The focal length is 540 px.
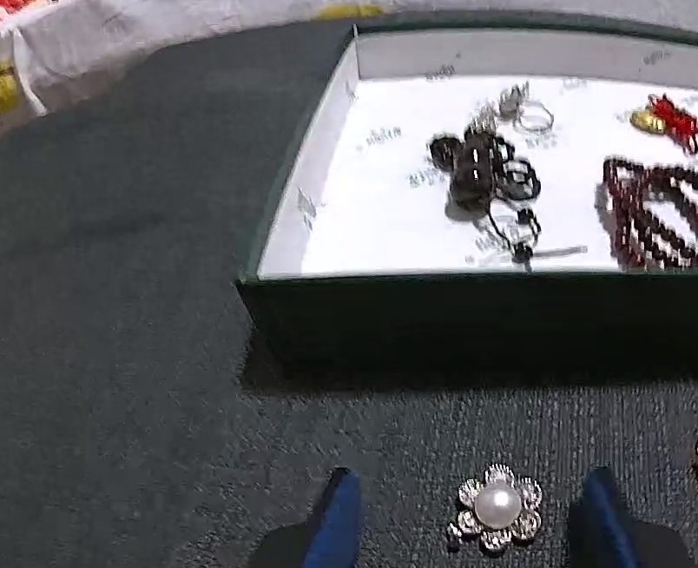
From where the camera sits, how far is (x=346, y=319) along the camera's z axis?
13.8cm

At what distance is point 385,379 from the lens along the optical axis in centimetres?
14.8

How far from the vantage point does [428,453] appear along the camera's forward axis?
0.129 meters

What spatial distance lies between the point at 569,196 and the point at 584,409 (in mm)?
97

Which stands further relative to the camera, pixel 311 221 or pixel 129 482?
pixel 311 221

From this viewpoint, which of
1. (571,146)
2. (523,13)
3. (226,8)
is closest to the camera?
(571,146)

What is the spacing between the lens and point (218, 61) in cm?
42.5

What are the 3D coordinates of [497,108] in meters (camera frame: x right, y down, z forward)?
(0.071, -0.090, 0.254)

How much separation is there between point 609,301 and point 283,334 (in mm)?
87

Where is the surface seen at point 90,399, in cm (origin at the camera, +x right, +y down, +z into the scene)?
(-8.8, 3.5, 16.2)

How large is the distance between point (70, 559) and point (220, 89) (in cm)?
27.8

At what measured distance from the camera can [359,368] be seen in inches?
5.98

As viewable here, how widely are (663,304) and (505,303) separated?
4.2 cm

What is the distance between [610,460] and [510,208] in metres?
0.105

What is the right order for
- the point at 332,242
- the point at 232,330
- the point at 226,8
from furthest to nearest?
1. the point at 226,8
2. the point at 332,242
3. the point at 232,330

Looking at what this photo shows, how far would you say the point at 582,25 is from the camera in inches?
10.25

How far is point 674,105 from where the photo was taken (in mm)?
227

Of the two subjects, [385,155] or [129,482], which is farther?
[385,155]

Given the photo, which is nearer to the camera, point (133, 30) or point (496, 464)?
point (496, 464)

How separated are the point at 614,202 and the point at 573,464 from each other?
101mm

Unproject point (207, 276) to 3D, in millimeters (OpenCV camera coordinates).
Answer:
(-53, -4, 193)

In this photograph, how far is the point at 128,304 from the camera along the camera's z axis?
19.1cm

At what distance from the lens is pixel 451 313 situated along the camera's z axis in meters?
0.132
